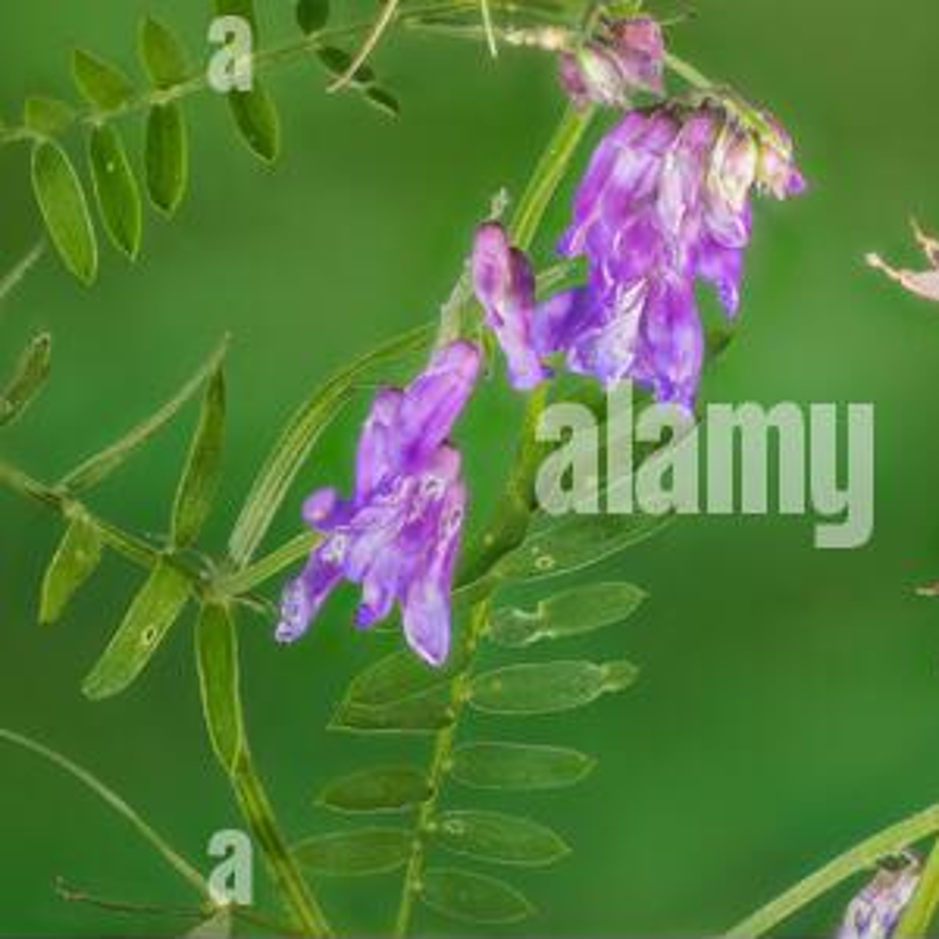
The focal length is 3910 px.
dist the green leaflet at (305, 439) to the flower cluster at (596, 327) ... 0.6 inches.
dist the spot at pixel (477, 787) to the spot at pixel (179, 827) ... 0.6 inches.
dist the spot at pixel (217, 555) to the spot at pixel (561, 790) ... 0.8 inches.
measured depth of the green leaflet at (305, 439) ... 7.5 inches.
the flower cluster at (596, 327) distance to camera ... 7.3 inches.
